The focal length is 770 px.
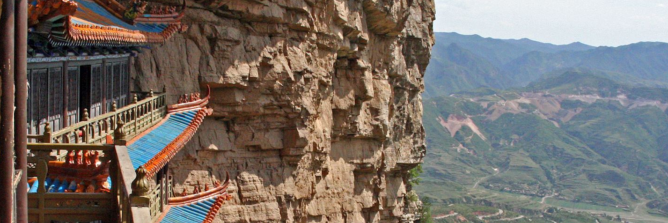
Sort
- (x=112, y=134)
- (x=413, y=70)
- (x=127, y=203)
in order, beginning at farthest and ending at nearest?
(x=413, y=70) > (x=112, y=134) > (x=127, y=203)

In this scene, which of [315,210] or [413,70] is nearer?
[315,210]

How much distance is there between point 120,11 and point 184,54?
4.87 m

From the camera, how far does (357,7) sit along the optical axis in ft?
80.2

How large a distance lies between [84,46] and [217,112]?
875 centimetres

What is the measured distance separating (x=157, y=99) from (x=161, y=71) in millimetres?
3682

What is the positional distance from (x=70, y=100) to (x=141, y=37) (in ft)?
7.89

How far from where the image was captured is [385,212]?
96.2 feet

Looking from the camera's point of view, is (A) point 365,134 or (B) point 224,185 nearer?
(B) point 224,185

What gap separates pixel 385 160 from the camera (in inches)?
1139

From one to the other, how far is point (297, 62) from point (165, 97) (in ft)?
20.5

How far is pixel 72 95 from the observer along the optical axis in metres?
11.7

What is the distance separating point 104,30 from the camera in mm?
10742

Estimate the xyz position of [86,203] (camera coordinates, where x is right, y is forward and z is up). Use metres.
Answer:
(-2.08, 6.36, -0.77)

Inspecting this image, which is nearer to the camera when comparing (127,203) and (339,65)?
(127,203)

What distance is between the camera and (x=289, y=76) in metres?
20.8

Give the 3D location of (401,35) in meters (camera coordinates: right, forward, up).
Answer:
(2.67, 30.71, 3.00)

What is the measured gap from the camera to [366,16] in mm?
25975

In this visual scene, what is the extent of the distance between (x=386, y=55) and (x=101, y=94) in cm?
1649

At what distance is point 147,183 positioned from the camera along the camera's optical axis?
17.7 ft

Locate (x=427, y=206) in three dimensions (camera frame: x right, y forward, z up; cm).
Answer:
(495, 4115, -505)

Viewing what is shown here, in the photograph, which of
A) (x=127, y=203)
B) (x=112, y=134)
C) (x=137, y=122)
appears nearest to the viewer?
(x=127, y=203)

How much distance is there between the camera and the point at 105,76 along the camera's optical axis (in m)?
13.7
